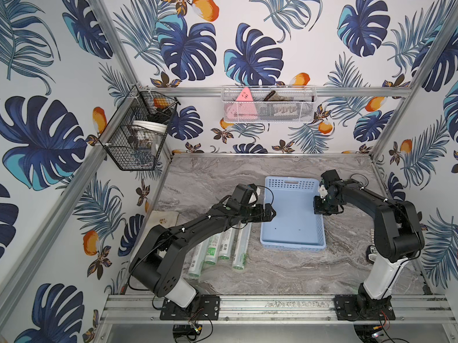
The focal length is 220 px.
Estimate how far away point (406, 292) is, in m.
0.796
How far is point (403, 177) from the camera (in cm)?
102.2
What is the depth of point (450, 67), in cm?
78.0
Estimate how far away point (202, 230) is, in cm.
54.1
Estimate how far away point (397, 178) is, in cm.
107.5
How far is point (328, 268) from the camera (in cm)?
85.1
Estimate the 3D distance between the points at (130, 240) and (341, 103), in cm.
112.8
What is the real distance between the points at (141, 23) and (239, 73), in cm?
37.9
